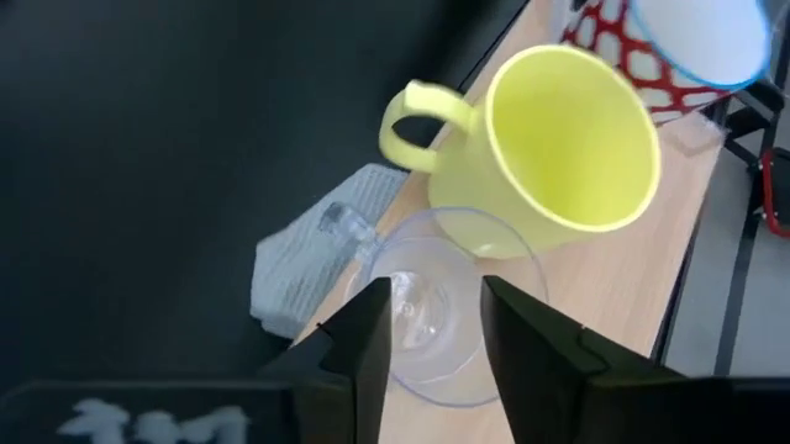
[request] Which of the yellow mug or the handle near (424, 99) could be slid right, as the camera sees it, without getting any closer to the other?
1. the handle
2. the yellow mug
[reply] 2
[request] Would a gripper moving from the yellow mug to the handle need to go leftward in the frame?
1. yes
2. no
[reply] 1
